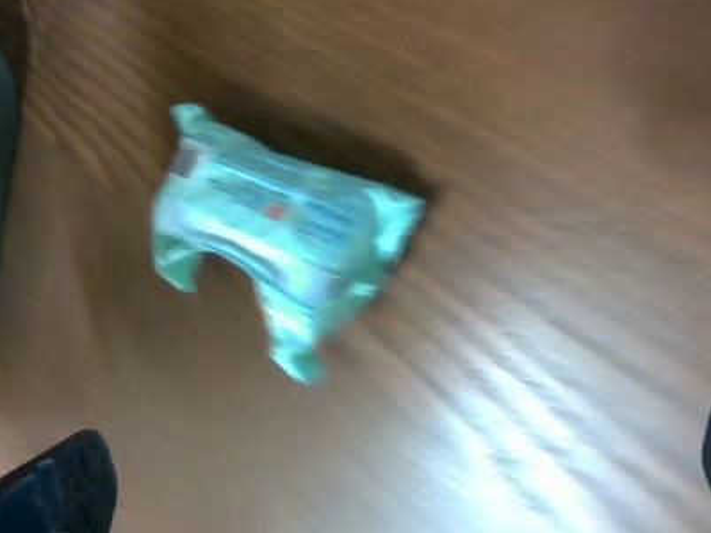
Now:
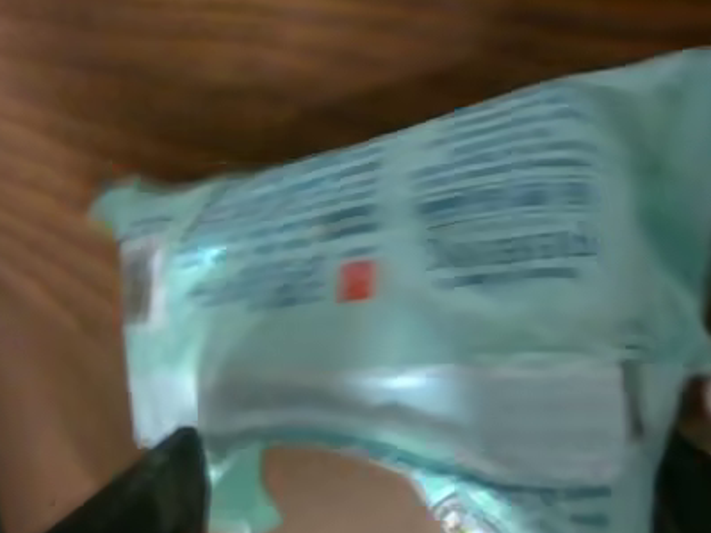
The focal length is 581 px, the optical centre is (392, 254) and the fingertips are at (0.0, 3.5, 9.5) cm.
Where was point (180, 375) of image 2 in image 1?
[189, 209]
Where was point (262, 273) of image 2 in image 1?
[244, 190]
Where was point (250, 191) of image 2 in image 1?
[255, 154]
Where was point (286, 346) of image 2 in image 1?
[238, 220]
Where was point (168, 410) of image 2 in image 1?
[178, 221]
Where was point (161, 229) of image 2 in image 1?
[210, 144]
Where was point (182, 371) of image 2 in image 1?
[191, 208]
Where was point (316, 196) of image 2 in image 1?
[277, 174]
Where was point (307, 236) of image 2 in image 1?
[267, 186]
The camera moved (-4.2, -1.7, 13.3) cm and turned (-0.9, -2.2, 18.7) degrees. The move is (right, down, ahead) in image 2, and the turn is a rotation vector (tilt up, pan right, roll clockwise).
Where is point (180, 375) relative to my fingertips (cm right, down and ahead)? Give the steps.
In image 1: (189, 209)
Lens distortion: small
Corrected for the turn = (189, 209) rotated by (0.9, 2.2, -18.7) degrees = (208, 264)
Parallax in y = 264 − 375 = -111 px
Pixels from centre = 264 − 254 = 10 px
Depth = (focal length × move down − pixels from centre × move ahead) ÷ parallax = (581 × (-1.7) − 10 × 13.3) ÷ (-111) = (-987.7 − 133) ÷ (-111) = -1120.7 ÷ (-111) = 10.1 cm
Right of the camera = (x − centre x) × depth ÷ focal length = (180 − 392) × 10.1 ÷ 581 = -3.7 cm
Down from the camera = (y − centre y) × depth ÷ focal length = (375 − 254) × 10.1 ÷ 581 = 2.1 cm
From the fingertips = (right, down, depth) − fingertips = (-3.7, 2.1, 10.1) − (0.0, 3.5, 9.5) = (-3.7, -1.4, 0.6) cm
Would closing now pinch that exact spot? maybe
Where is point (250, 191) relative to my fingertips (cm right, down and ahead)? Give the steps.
In image 1: (255, 154)
Lens distortion: too large to triangulate
Depth ≈ 10.4 cm
Right of the camera = (x − centre x) × depth ÷ focal length = (250 − 392) × 10.4 ÷ 581 = -2.5 cm
Down from the camera = (y − centre y) × depth ÷ focal length = (191 − 254) × 10.4 ÷ 581 = -1.1 cm
From the fingertips = (right, down, depth) − fingertips = (-2.5, -1.1, 10.4) − (0.0, 3.5, 9.5) = (-2.5, -4.6, 0.9) cm
Would closing now pinch that exact spot? no
